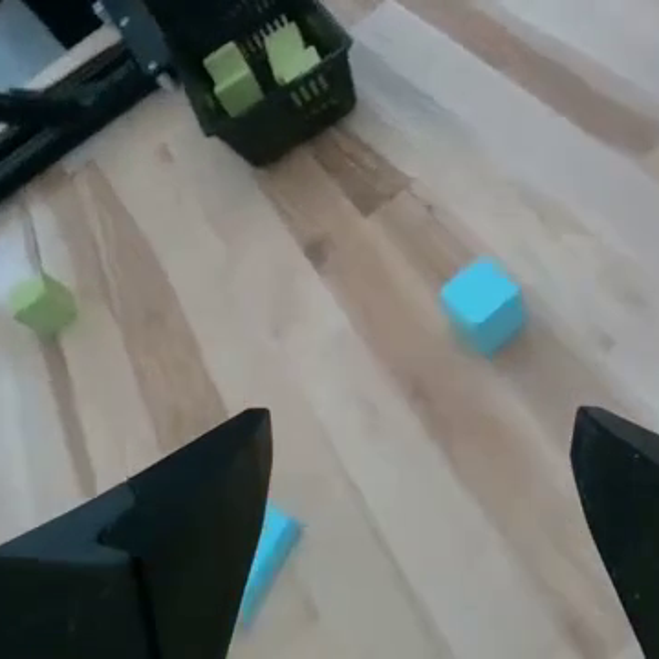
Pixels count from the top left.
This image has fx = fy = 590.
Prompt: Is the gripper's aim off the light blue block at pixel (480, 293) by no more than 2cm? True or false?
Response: false

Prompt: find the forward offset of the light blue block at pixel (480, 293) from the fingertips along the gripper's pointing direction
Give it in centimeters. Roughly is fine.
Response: 17

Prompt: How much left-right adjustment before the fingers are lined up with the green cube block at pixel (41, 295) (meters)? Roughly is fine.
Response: left by 0.24

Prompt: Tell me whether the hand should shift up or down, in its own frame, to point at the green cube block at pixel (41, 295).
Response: down

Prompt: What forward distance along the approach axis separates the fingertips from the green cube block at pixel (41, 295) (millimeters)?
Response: 293

